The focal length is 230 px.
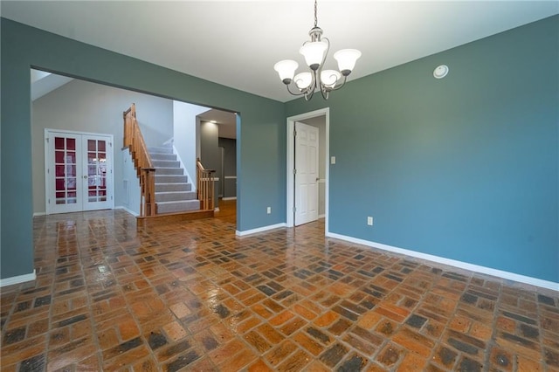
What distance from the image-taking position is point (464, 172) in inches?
103

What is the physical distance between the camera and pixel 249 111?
13.4 ft

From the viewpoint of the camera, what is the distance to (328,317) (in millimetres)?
1750

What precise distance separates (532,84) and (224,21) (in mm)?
2993

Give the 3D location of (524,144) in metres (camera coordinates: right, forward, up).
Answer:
(2.40, 2.28, 0.41)

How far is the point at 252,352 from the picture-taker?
1.41m

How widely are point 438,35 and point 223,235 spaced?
3.92m

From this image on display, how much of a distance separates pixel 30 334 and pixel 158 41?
273 centimetres

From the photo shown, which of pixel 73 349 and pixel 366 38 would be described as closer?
pixel 73 349

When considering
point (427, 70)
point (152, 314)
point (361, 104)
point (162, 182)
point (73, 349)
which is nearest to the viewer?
point (73, 349)

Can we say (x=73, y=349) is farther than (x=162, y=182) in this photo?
No

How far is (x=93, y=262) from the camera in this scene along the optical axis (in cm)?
276

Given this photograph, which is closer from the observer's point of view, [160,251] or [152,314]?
[152,314]

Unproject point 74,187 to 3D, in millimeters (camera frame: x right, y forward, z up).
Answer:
(-5452, 6191, -35)

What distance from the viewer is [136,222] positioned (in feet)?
16.0

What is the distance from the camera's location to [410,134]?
2992 mm

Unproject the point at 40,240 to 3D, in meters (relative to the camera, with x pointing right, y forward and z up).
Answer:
(-3.70, 3.60, -0.85)

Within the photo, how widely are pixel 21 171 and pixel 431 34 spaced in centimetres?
426

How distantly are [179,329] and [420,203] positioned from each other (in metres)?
2.92

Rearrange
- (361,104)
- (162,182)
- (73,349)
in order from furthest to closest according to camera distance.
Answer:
(162,182) > (361,104) > (73,349)

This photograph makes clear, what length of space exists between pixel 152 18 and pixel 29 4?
3.18 ft

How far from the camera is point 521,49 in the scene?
228 cm

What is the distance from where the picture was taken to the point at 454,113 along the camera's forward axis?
2.66 metres
